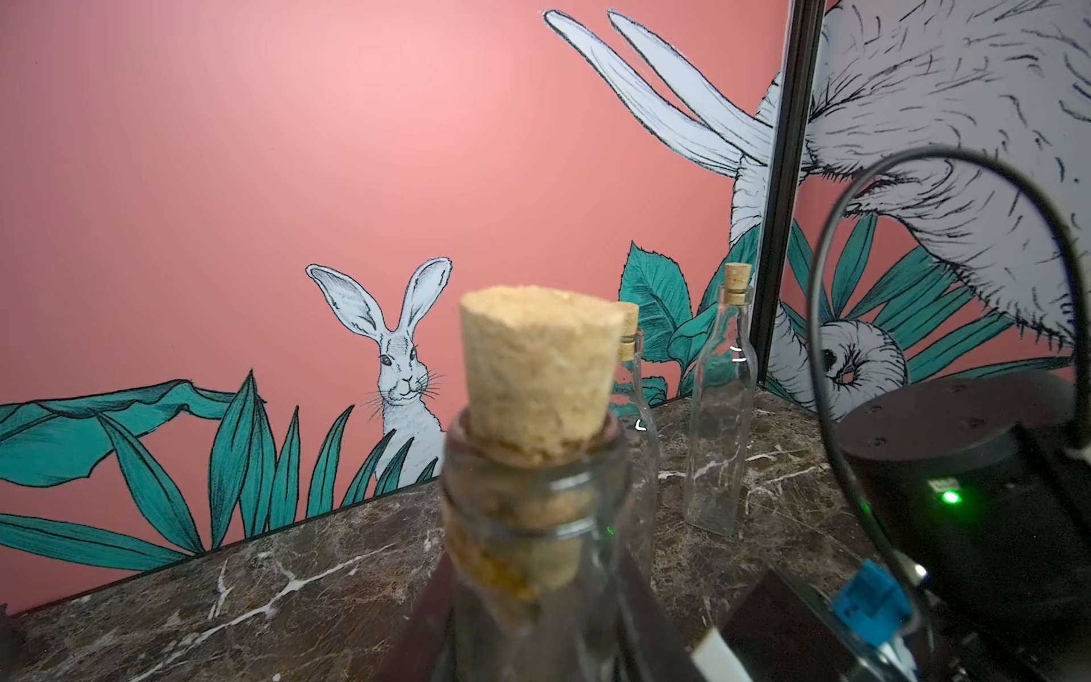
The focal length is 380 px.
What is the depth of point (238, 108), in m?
0.377
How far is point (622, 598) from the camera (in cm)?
6.6
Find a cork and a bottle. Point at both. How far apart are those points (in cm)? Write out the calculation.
Cork: at (736, 271), depth ≈ 35.2 cm
Bottle: at (725, 373), depth ≈ 36.7 cm
Difference across the image ≈ 8.9 cm
Depth difference = 36.7 - 35.2 = 1.5 cm
Straight-line distance = √(difference across the image² + depth difference²) = √(8.9² + 1.5²) = 9.0 cm
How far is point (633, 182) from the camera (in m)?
0.583
